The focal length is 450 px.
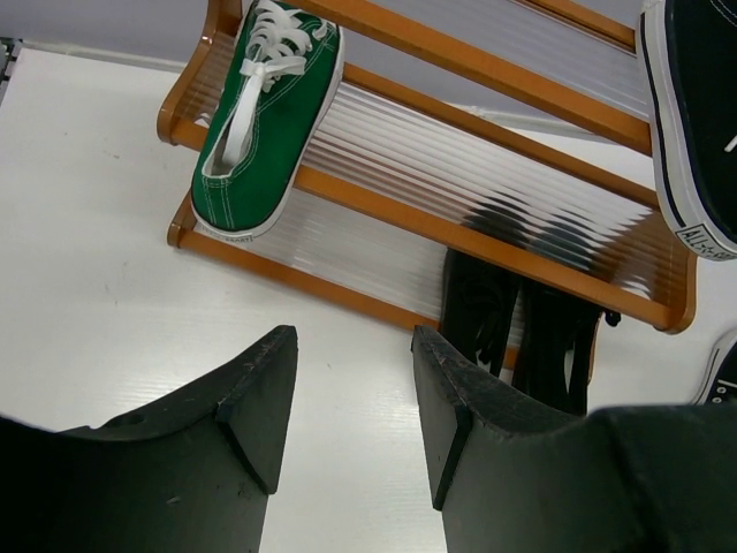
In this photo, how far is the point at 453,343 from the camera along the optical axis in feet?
1.50

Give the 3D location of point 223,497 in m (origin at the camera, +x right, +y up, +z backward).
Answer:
(-0.026, -0.037, -0.078)

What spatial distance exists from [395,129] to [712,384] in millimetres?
512

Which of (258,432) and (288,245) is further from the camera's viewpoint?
(288,245)

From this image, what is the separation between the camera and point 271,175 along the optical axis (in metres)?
0.33

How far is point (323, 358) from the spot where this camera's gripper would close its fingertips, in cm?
35.0

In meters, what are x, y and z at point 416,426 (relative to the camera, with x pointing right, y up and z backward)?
(0.048, -0.156, -0.488)

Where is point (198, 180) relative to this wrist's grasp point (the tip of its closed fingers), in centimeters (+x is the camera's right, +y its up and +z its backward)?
(-11.3, 8.7, -16.0)

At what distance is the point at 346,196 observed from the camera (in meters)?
0.39

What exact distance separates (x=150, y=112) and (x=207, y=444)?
581 millimetres

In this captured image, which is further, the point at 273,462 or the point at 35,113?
the point at 35,113

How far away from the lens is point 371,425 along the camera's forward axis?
478mm

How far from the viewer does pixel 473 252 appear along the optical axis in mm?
402

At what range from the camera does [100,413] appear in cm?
42.8

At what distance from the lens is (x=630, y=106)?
11.78 inches

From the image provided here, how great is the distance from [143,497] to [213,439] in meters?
0.02

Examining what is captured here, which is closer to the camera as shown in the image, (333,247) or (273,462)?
(273,462)

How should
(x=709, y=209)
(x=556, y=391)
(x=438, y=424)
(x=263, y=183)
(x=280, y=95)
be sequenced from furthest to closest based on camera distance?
(x=556, y=391), (x=280, y=95), (x=263, y=183), (x=709, y=209), (x=438, y=424)

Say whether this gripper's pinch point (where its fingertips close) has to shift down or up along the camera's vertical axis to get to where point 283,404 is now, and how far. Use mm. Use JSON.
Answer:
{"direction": "down", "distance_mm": 19}

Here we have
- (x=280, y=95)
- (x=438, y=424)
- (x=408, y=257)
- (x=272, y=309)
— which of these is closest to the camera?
(x=438, y=424)

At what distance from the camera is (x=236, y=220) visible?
12.36 inches

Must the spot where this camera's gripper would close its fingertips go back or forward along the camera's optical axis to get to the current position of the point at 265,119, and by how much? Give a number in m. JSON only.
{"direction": "forward", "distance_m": 0.183}

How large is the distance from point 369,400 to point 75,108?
1.578 ft

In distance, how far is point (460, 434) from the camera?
7.6cm

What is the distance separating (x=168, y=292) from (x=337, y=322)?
0.18 metres

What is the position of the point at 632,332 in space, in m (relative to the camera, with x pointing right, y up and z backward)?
(0.345, -0.065, -0.590)

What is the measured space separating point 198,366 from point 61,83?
15.11 inches
